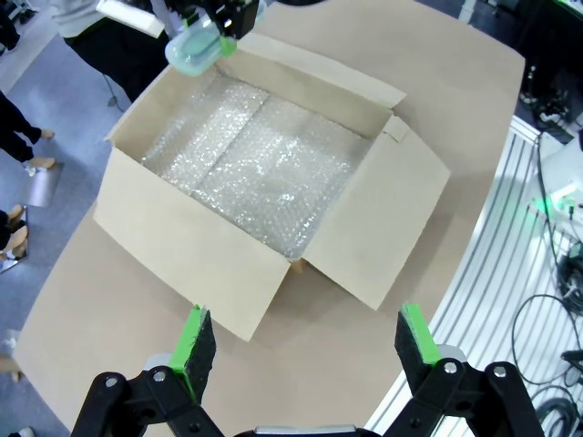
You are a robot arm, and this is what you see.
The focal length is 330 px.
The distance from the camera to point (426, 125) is 53.6 cm.
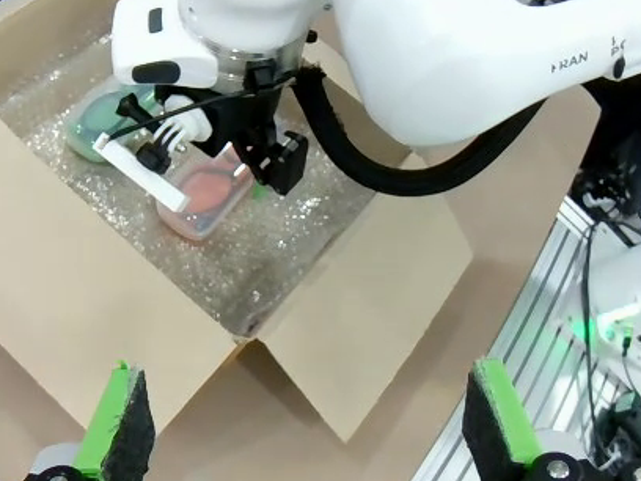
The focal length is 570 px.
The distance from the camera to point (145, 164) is 37.1 cm.
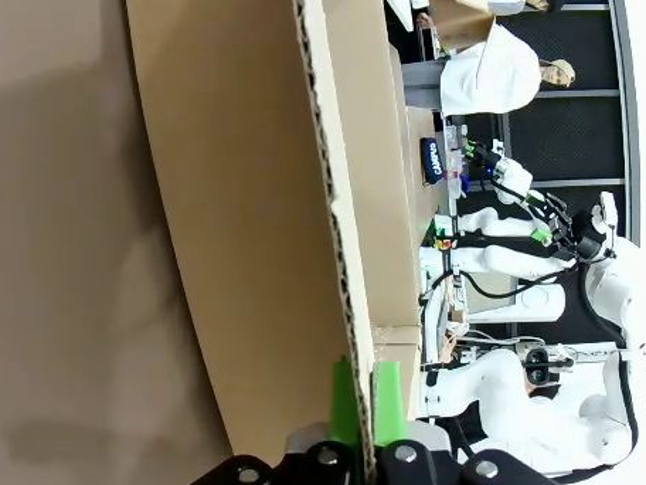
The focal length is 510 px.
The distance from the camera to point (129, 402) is 23.0 cm.
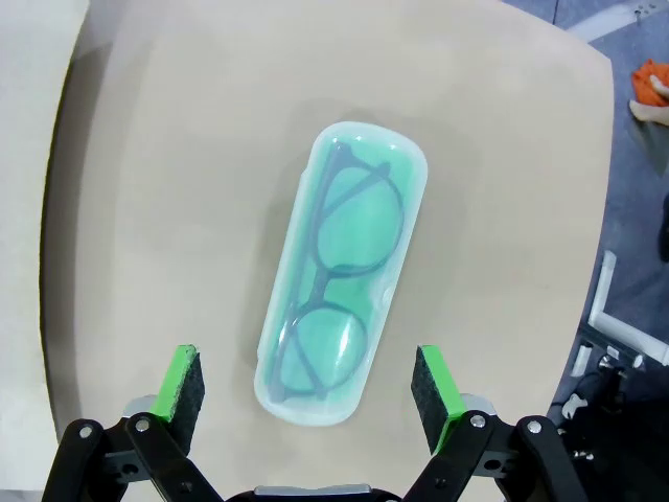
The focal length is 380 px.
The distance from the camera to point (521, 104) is 20.1 cm.
